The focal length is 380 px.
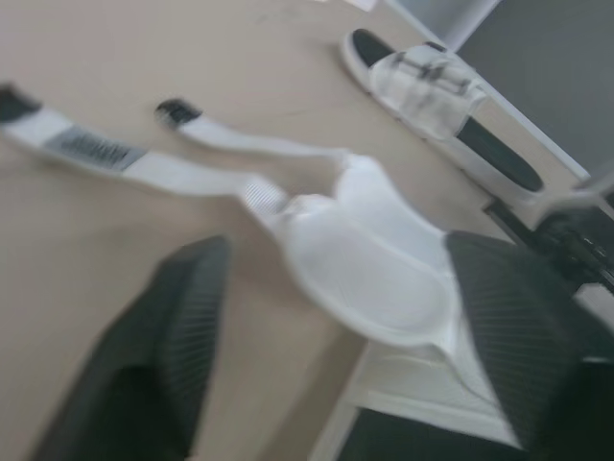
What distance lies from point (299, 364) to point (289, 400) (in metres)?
0.015

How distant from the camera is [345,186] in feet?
0.605

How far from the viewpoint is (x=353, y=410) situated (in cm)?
15.4

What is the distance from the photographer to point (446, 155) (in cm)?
37.1

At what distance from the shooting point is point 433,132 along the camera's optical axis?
1.192 feet

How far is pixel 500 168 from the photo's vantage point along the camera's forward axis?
0.365 meters

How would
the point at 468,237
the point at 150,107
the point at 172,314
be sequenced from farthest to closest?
the point at 150,107
the point at 468,237
the point at 172,314

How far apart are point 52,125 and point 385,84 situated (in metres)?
0.283

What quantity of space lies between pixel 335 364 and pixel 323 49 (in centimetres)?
32.7

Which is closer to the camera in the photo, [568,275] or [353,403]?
[353,403]

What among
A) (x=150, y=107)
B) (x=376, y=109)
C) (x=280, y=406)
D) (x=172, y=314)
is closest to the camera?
(x=172, y=314)

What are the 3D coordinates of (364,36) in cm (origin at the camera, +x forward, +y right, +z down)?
(38.5, 5.7, -19.8)

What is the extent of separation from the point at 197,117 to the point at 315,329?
5.15 inches

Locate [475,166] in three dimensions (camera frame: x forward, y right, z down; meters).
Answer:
(0.366, 0.162, -0.061)

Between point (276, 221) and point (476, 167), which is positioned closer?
point (276, 221)

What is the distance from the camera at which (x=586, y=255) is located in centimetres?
23.3

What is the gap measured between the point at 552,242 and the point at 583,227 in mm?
20

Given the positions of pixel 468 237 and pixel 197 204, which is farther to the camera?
pixel 197 204

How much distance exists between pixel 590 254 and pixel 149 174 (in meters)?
0.255

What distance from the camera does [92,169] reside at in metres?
0.152

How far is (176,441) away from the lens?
66 mm

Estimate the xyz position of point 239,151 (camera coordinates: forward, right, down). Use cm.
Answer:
(21.0, -3.8, -4.3)

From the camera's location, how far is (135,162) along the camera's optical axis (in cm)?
15.8
